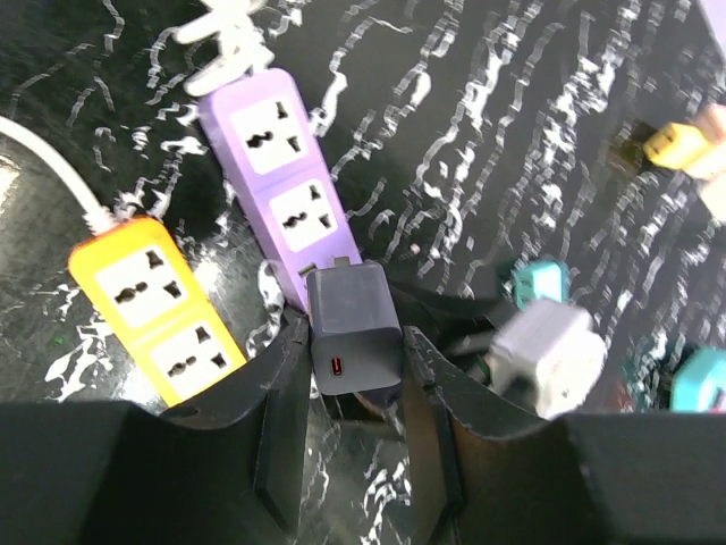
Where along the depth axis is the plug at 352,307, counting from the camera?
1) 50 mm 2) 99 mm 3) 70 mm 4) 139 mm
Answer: 4
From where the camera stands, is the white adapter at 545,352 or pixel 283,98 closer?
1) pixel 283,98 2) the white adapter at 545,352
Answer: 2
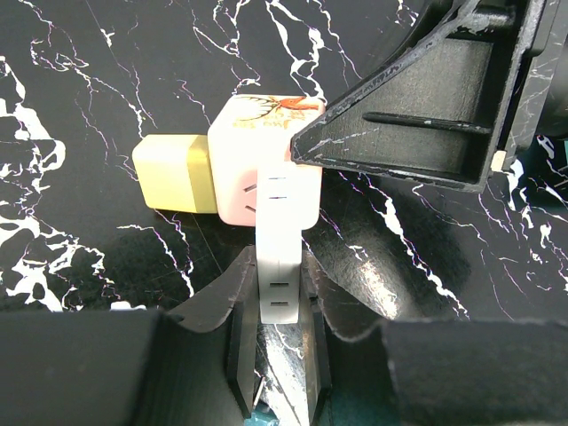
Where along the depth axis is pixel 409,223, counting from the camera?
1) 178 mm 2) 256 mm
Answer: 2
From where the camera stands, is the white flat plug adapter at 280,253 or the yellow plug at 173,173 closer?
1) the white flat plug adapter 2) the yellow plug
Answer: 1
